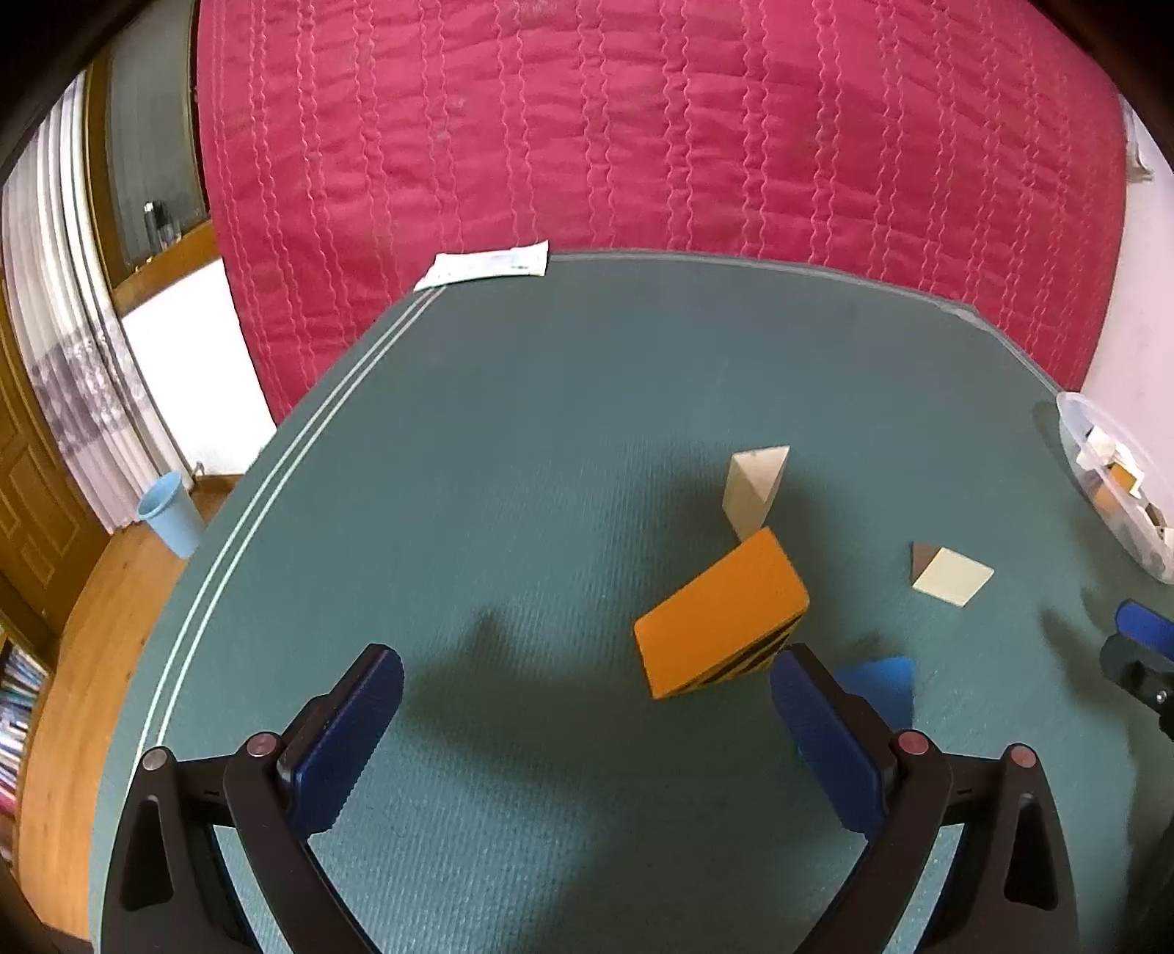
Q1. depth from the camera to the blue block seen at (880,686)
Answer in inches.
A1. About 4.3 inches

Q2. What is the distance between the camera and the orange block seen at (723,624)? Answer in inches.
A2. About 4.9 inches

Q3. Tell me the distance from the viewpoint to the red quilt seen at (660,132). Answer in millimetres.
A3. About 399 millimetres

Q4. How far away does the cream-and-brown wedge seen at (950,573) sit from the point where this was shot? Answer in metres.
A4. About 0.140 metres

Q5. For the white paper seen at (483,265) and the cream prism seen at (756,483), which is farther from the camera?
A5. The white paper

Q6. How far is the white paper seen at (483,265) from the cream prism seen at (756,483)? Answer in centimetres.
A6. About 44.1 centimetres

